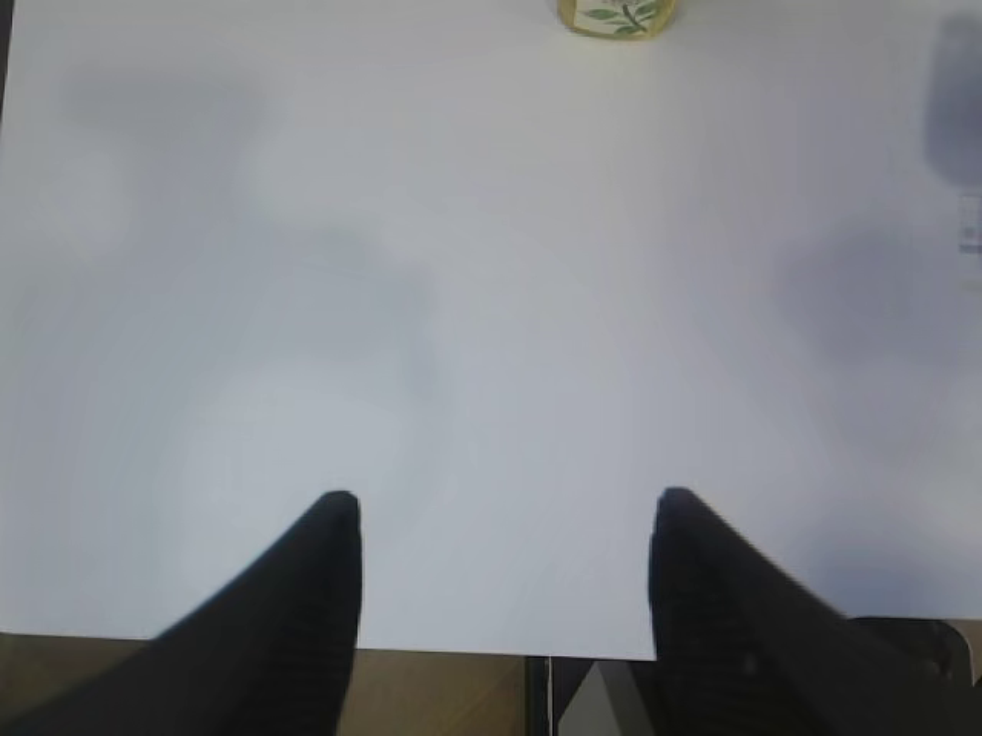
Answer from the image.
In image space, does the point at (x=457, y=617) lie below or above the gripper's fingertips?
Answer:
below
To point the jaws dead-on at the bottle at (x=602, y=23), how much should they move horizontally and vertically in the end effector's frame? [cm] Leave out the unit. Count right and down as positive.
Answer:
[5.2, -8.6]
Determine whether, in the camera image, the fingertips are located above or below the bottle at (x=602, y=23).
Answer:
below
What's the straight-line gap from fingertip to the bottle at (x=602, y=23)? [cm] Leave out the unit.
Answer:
33.1
